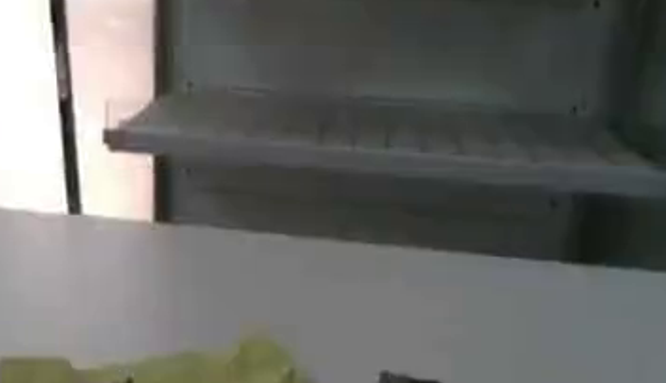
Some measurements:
Query: Find the depth of pixel (314, 0).
Result: ~1.32 metres
Query: What's the distance between pixel (331, 187) and pixel (314, 0)?
Result: ~0.38 metres
Query: How much distance separates the camera from pixel (236, 8)?
Result: ~1.33 metres
Query: Is it the case that pixel (612, 251) lies farther from the camera than pixel (502, 368)? Write 1 for yes and 0 for no.
Result: 1
Query: What's the camera's distance to pixel (434, 187)?
Result: ~1.38 metres
Query: In the actual world, pixel (434, 187) is how far from pixel (236, 8)?
Result: ~0.56 metres
Query: Tell me how far into the scene pixel (331, 187) sits, measured from the camera.
Result: ~1.39 metres
